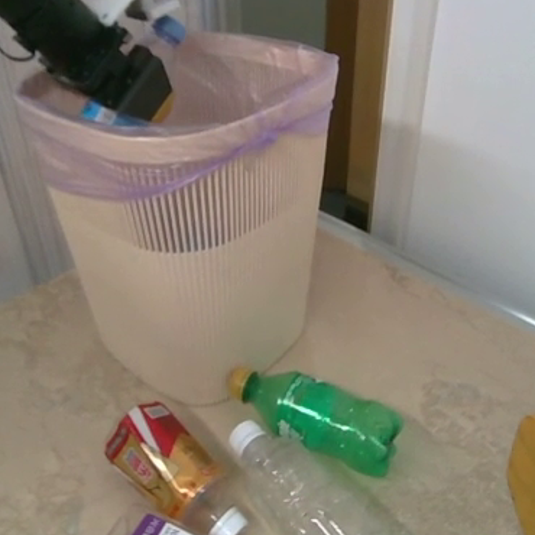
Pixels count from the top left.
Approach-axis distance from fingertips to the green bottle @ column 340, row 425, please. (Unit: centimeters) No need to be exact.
Still 30 cm.

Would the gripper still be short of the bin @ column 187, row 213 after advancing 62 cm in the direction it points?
No

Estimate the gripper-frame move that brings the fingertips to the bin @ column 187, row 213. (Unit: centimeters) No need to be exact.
Measured from the fingertips in the gripper's own frame, the bin @ column 187, row 213 lies 4 cm to the left, 11 cm down and 33 cm forward.

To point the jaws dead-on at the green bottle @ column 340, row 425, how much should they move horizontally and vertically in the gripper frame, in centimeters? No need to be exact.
Move the gripper 8 cm to the right and 30 cm down.

